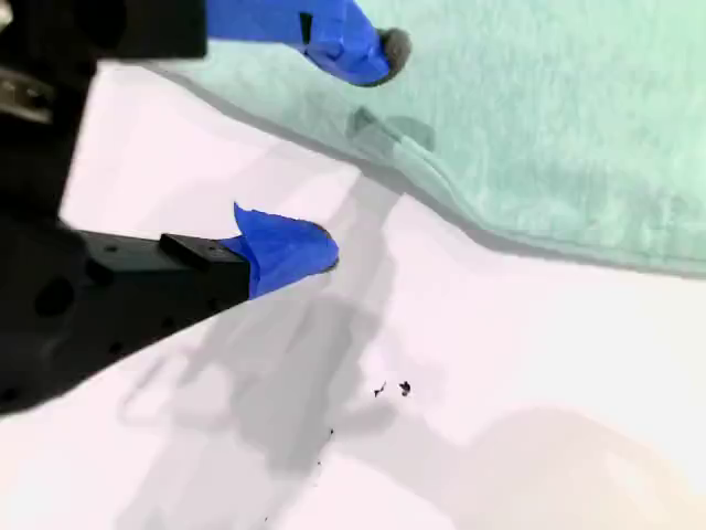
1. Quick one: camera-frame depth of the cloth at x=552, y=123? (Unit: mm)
Approx. 170 mm.
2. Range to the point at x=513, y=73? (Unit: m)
Approx. 0.177 m.
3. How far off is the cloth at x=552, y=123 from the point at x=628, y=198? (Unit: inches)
Approx. 1.6 in.
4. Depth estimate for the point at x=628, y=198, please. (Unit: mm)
Approx. 159 mm.
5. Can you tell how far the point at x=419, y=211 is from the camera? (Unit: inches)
Approx. 7.2 in.
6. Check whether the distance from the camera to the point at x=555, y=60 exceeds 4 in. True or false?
True.
